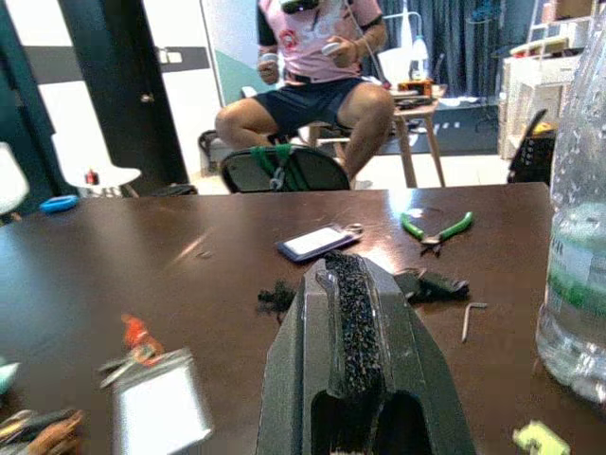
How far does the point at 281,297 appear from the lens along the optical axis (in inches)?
15.99

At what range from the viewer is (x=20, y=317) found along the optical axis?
447mm

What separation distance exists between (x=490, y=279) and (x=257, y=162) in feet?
2.58

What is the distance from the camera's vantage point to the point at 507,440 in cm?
23.5

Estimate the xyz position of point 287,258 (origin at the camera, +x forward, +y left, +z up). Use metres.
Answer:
(0.501, 0.025, -0.044)

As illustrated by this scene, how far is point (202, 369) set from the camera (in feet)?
1.08

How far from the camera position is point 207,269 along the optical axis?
1.636 ft

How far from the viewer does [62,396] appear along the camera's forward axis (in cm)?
31.7

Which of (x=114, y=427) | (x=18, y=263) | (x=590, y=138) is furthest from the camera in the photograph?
(x=18, y=263)

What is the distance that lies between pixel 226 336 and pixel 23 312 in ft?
0.92

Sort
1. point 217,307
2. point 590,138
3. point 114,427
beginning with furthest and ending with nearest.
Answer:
1. point 217,307
2. point 114,427
3. point 590,138

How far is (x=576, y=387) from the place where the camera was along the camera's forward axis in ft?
0.81

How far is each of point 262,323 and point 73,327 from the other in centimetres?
21.2

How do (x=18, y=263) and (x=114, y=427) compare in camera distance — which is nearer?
(x=114, y=427)

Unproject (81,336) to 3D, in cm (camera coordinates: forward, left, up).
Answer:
(39.1, 23.2, -11.5)

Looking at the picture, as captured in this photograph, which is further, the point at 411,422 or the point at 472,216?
the point at 472,216

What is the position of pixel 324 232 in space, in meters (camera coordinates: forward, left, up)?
(0.550, -0.025, -0.011)

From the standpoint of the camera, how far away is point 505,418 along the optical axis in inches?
9.77

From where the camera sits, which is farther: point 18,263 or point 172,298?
point 18,263

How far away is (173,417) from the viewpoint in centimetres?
28.5

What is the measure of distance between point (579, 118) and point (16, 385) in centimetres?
46.7

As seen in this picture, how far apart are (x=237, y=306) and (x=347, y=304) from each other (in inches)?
13.63

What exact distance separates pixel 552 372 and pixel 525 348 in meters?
0.03
